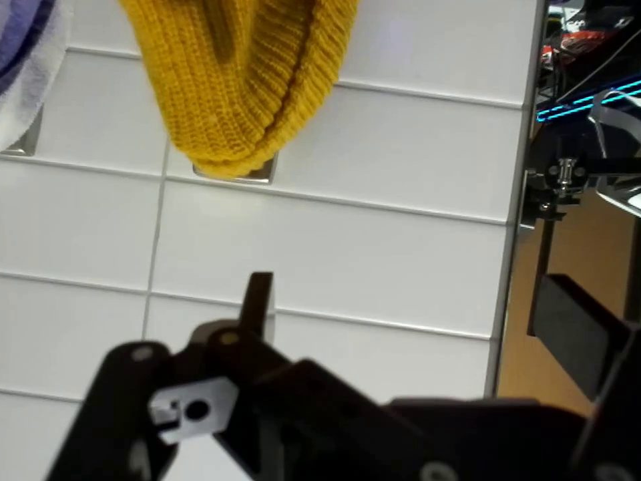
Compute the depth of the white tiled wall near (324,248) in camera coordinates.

Estimated at 313 millimetres.

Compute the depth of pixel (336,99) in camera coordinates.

Estimated at 310 millimetres.

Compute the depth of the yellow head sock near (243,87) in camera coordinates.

Estimated at 213 millimetres.

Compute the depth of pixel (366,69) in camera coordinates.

Estimated at 309 millimetres.

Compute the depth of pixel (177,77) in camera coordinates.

Estimated at 200 millimetres.

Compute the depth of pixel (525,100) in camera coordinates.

Estimated at 309 millimetres.

